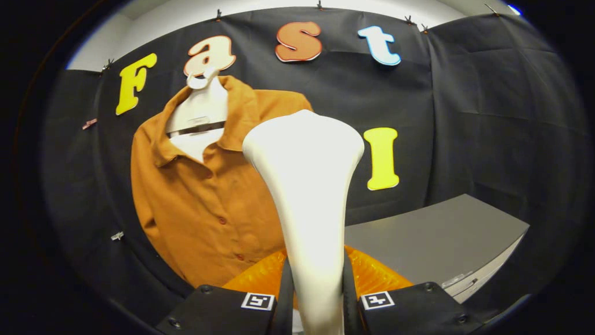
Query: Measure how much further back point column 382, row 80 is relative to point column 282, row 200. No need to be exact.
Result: 0.60 m
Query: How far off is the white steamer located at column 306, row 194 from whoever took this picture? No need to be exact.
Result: 0.11 m
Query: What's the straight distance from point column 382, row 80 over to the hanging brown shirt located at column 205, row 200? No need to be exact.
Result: 0.85 m
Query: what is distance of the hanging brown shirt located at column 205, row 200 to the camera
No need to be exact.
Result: 0.30 m
